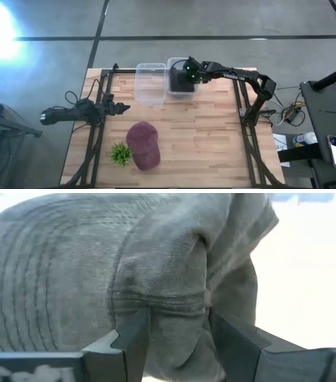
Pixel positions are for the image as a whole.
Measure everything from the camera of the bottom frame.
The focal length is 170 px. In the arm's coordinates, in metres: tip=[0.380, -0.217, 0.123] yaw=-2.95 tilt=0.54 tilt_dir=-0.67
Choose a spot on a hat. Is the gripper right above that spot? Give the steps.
Hat: pixel (157, 261)
Going straight down, the gripper lands at: (184, 317)
Gap right in the picture ≈ -0.009 m
Gap up in the picture ≈ 0.032 m
Picture right, in the arm's axes = (cos(yaw), sin(yaw)) = (cos(-2.95), sin(-2.95)) = (-0.982, -0.190)
Picture up, in the arm's axes = (-sin(yaw), cos(yaw)) = (0.190, -0.982)
Move = gap right * picture right + gap up * picture up = -0.009 * (-0.982, -0.190) + 0.032 * (0.190, -0.982) = (0.015, -0.030) m
New position = tip + move = (0.380, -0.217) + (0.015, -0.030) = (0.395, -0.247) m
Distance to move = sqrt(0.015^2 + (-0.030)^2) = 0.034 m
Lined up (within 0.02 m)? 0.034 >= 0.02, so no
